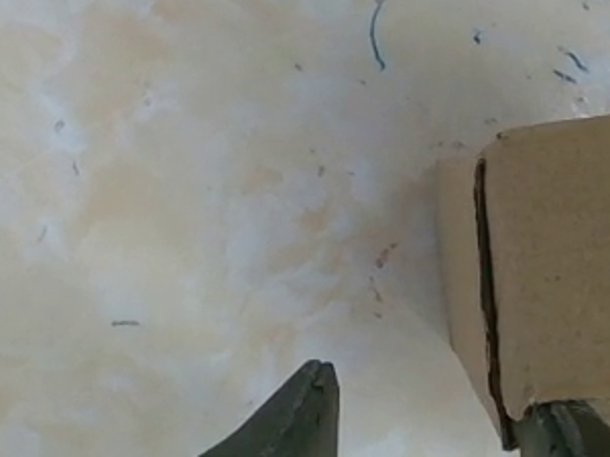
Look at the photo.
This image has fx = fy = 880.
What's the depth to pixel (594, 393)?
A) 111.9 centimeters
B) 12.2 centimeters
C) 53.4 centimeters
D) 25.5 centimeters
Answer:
B)
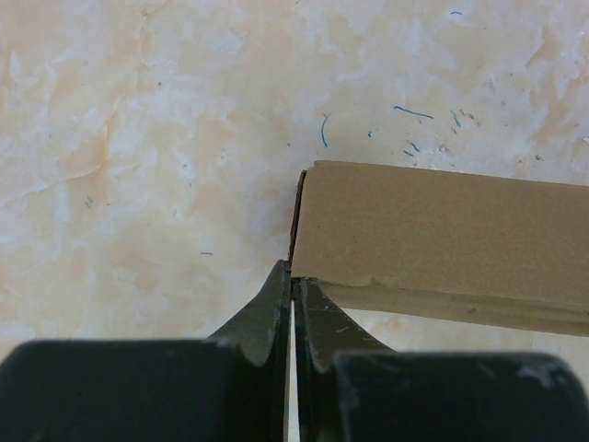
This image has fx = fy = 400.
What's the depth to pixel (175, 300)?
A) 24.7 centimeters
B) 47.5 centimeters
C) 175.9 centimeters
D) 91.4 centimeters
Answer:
A)
